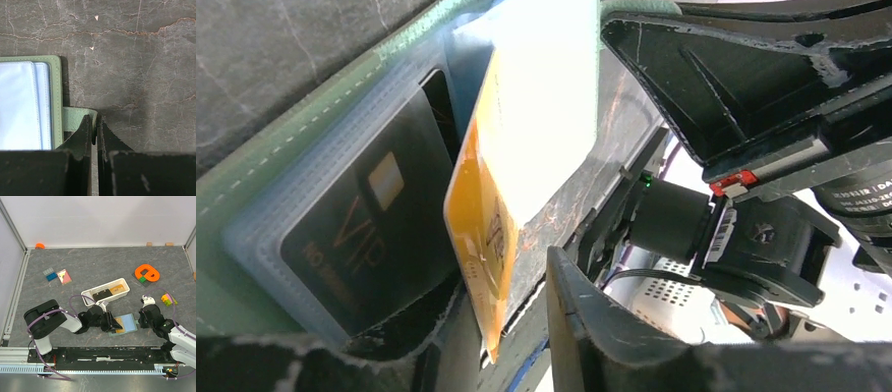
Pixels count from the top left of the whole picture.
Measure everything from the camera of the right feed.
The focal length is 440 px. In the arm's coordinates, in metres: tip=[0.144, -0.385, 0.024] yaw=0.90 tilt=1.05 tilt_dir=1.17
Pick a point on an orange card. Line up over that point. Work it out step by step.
Orange card: at (482, 232)
Going straight down, the gripper lands at: (467, 238)
Error right in the picture: about -0.027 m, ignoring height (the point only appears right of the landing spot because of the viewpoint)
Error up in the picture: about 0.034 m
Picture right, in the arm's axes = (cos(yaw), sin(yaw)) = (cos(0.90), sin(0.90)) = (0.622, 0.783)
Picture up, in the arm's axes = (-sin(yaw), cos(yaw)) = (-0.783, 0.622)
Move = error right * picture right + error up * picture up = -0.027 * (0.622, 0.783) + 0.034 * (-0.783, 0.622) = (-0.043, 0.000) m
Goal = tip + move = (0.144, -0.385) + (-0.043, 0.000) = (0.101, -0.385) m
Length of the move = sqrt((-0.043)^2 + 0.000^2) = 0.043 m
Lined up before moving (within 0.02 m)? 0.043 >= 0.02, so no
